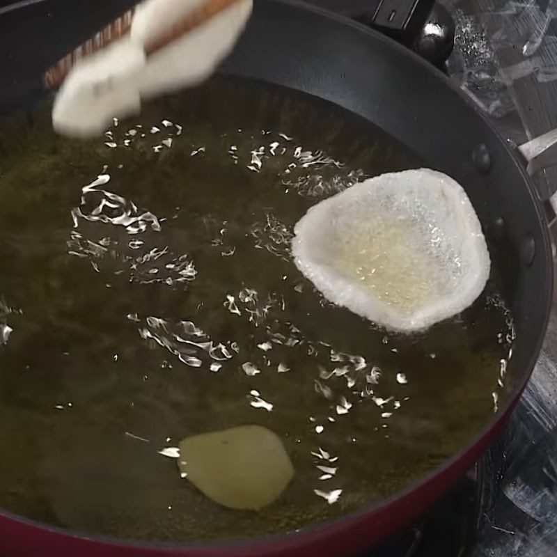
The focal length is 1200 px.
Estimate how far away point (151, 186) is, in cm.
49.8
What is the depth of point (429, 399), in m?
0.439
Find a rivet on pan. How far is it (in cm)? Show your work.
Pixel: (528, 250)
Endpoints: (527, 266), (529, 232)
Size in pixels = sqrt((529 - 527)^2 + (266 - 232)^2) = 34 px
Physical size: about 1.3 cm
Depth = focal length * physical size / size in pixels = 1200 * 1.3 / 34 = 45.9 cm
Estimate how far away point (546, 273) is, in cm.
44.2
